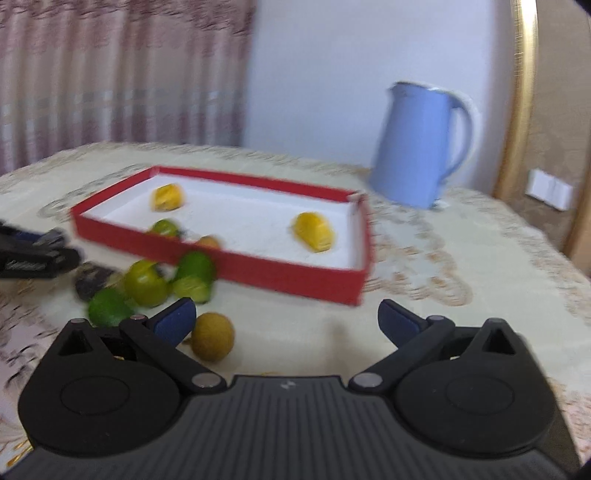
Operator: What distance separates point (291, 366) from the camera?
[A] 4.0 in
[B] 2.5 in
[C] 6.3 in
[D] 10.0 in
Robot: [C] 6.3 in
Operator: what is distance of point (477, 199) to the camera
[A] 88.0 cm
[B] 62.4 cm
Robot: [B] 62.4 cm
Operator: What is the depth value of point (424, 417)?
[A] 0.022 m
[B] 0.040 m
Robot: [B] 0.040 m
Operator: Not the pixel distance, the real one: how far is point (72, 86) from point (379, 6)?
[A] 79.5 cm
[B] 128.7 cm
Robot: [B] 128.7 cm
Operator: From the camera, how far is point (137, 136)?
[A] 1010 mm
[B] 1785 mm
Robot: [A] 1010 mm
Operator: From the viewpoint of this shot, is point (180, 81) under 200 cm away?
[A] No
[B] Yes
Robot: [B] Yes
